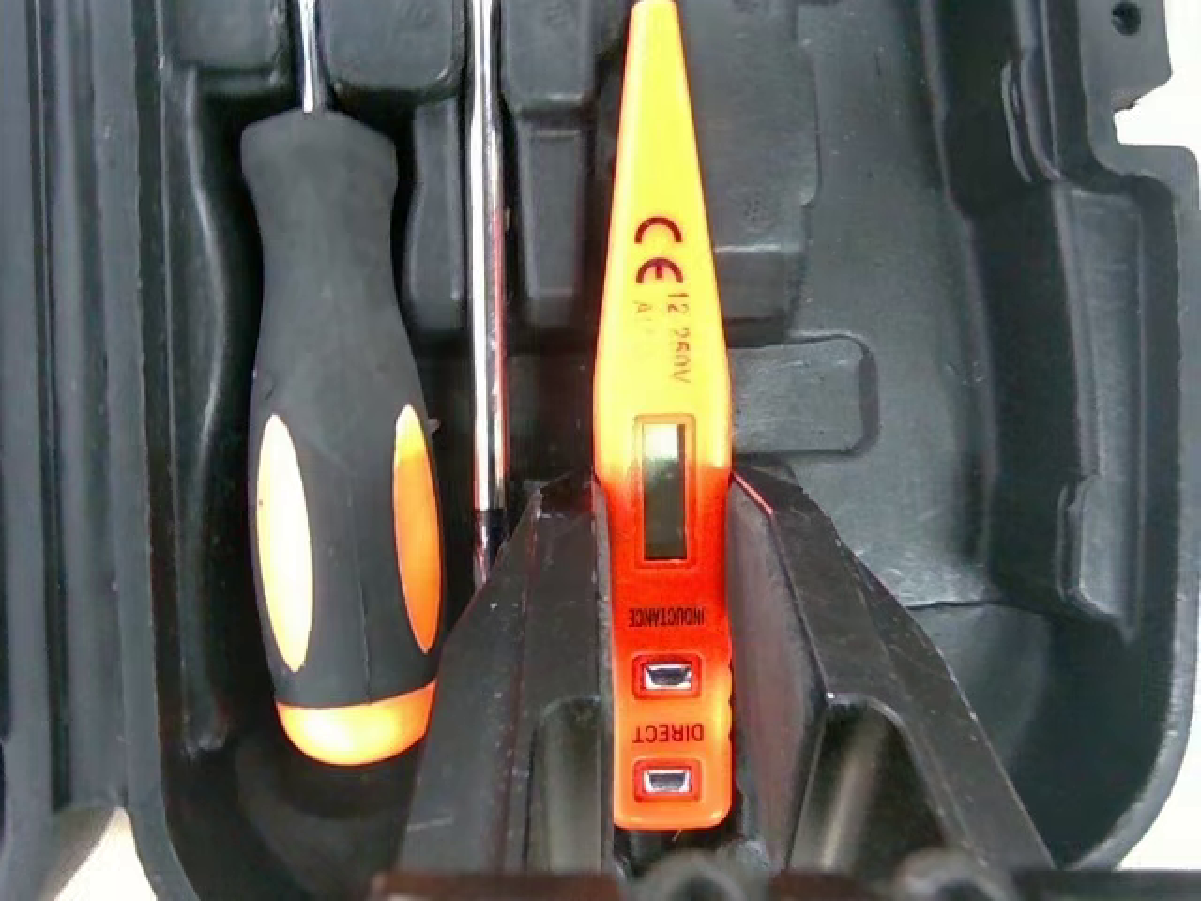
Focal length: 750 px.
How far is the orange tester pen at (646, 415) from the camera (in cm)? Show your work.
Physical size: about 1.7 cm
Edge pixels: (593, 415), (730, 415)
Apparent size = 730 - 593 = 137 px
Depth = focal length * physical size / apparent size = 750 * 1.7 / 137 = 9.3 cm
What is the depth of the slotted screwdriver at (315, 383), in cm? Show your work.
Physical size: about 2.0 cm
Edge pixels: (251, 388), (418, 376)
Apparent size = sqrt((418 - 251)^2 + (388 - 376)^2) = 167 px
Depth = focal length * physical size / apparent size = 750 * 2.0 / 167 = 9.0 cm
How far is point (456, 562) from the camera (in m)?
0.105
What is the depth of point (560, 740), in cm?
5.9
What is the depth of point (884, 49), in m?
0.119
